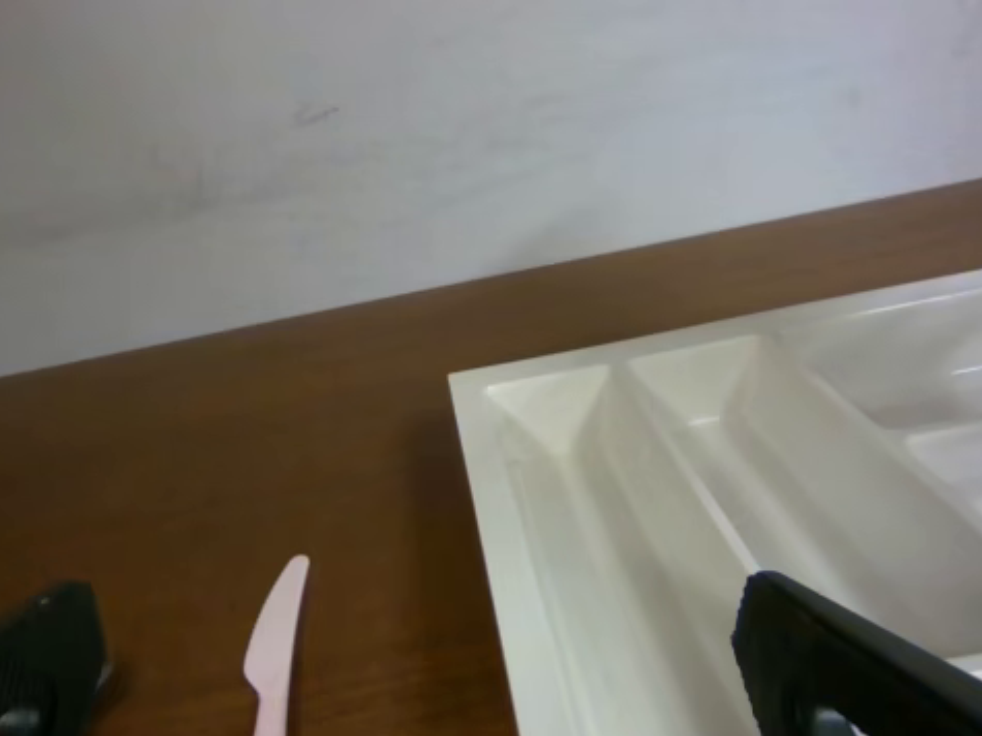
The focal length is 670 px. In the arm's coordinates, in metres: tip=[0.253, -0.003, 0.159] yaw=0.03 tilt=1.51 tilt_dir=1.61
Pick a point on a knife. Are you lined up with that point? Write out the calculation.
Knife: pixel (267, 664)
Going straight down, the gripper lands: below the image
Offset right in the image ≈ -0.100 m
Offset up in the image ≈ 0.129 m
Image right, in the arm's axes = (cos(yaw), sin(yaw)) = (cos(0.03), sin(0.03)) = (1.000, 0.030)
Image up, in the arm's axes = (-sin(yaw), cos(yaw)) = (-0.030, 1.000)
Move = offset right × image right + offset up × image up = -0.100 × (1.000, 0.030) + 0.129 × (-0.030, 1.000) = (-0.104, 0.126) m
Goal = tip + move = (0.253, -0.003) + (-0.104, 0.126) = (0.149, 0.123) m
Distance to move = √((-0.104)² + 0.126²) = 0.163 m
Lined up (within 0.02 m)? 0.163 ≥ 0.02, so no
